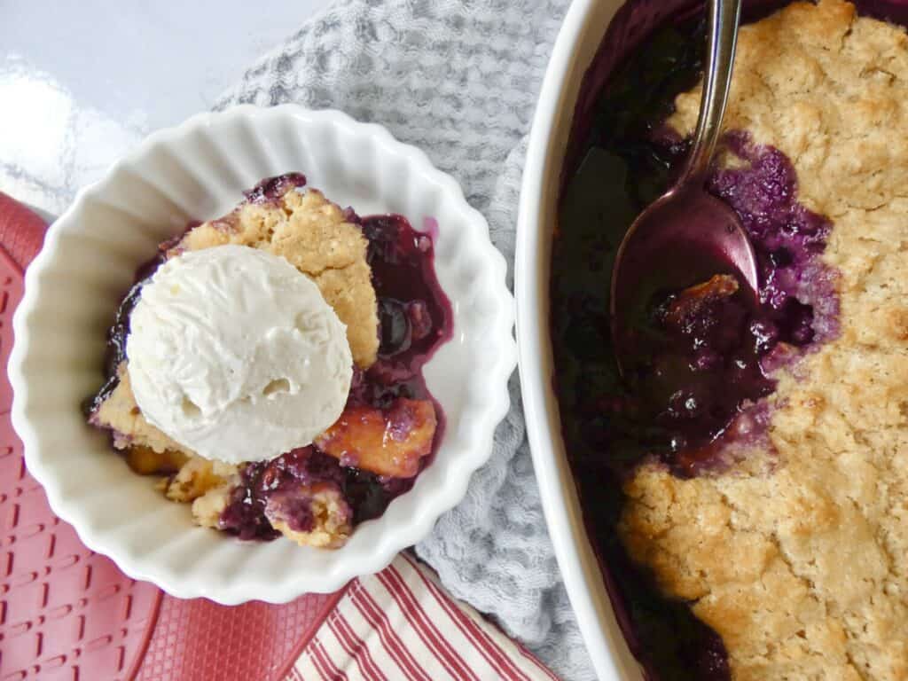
3D dist the surface at column 321, row 468 to the white scalloped bowl at column 154, row 218: 8 centimetres.
depth at the blueberry peach cobbler at column 278, row 367: 28 centimetres.
the surface at column 340, row 84 distance from lens: 32 centimetres.
the peach slice distance from lens: 31 centimetres.
depth to the white scalloped bowl at column 154, row 218: 32 centimetres.
camera depth of the scoop of vanilla ice cream: 28 centimetres.
